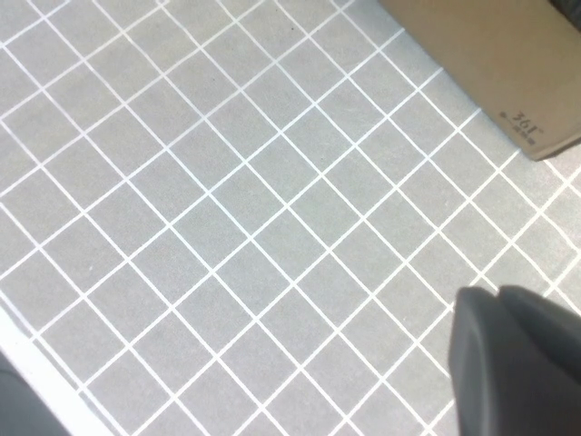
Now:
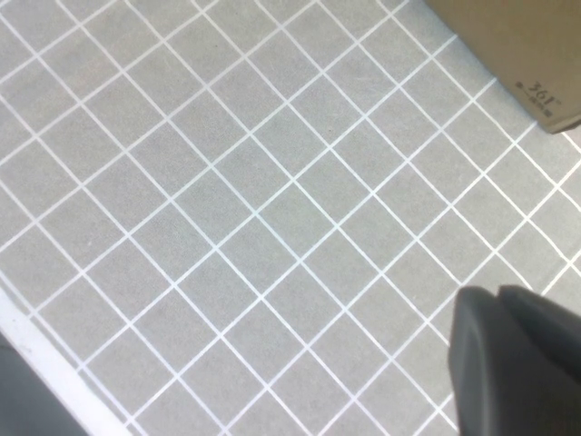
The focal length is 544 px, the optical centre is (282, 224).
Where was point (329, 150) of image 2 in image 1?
[321, 177]
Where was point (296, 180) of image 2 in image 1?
[289, 206]
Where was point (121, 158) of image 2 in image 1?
[121, 186]
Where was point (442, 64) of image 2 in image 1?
[428, 96]
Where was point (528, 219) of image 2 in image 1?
[513, 243]
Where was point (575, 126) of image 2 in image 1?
[556, 154]
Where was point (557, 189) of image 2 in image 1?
[540, 214]
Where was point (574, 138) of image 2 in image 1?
[556, 165]
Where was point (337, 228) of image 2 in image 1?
[329, 252]
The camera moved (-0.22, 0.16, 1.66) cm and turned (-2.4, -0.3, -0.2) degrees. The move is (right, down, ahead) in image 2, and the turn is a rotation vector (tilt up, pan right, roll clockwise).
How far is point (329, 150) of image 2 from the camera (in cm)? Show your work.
Match in image 1: (321, 177)
Lens distortion: small
Corrected for the turn = (321, 177) rotated by (2.4, 0.3, 0.2) degrees = (324, 154)
Shift in x = 324 - 329 = -5 px, too small to triangulate
Depth by eye ~ 42.0 cm
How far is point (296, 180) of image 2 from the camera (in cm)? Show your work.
Match in image 1: (289, 206)
Lens distortion: small
Corrected for the turn = (289, 206) rotated by (2.4, 0.3, 0.2) degrees = (292, 183)
Shift in x = 292 - 296 = -4 px, too small to triangulate
Depth by eye ~ 41.1 cm
